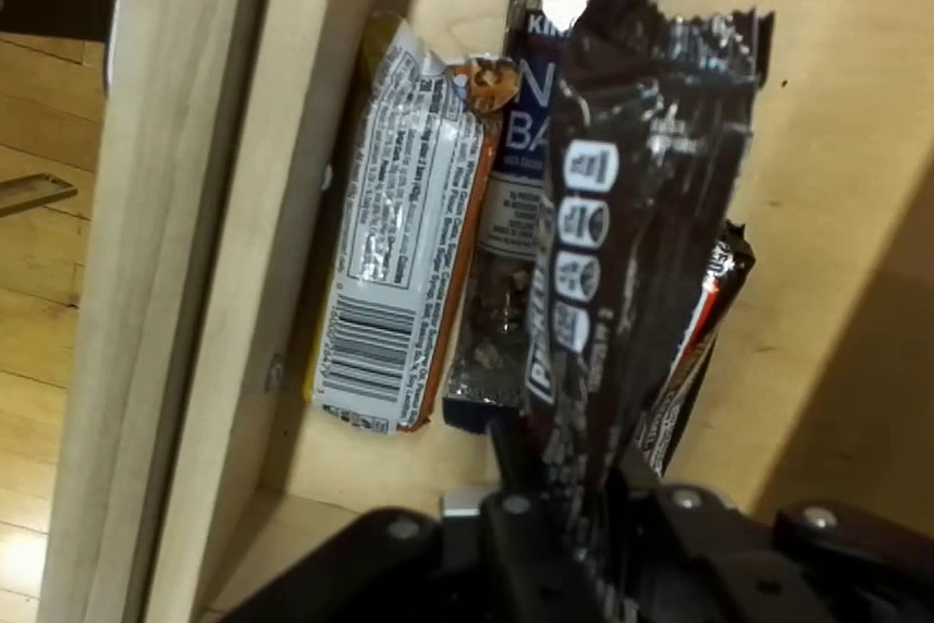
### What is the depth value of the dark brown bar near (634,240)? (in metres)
0.114 metres

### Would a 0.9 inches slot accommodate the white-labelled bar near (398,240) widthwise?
no

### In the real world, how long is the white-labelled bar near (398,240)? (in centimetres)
11.5 centimetres

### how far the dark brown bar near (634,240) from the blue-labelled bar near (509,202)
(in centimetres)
12.8 centimetres

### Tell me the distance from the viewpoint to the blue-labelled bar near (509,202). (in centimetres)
23.8 centimetres

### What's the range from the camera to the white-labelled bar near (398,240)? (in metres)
0.234 metres

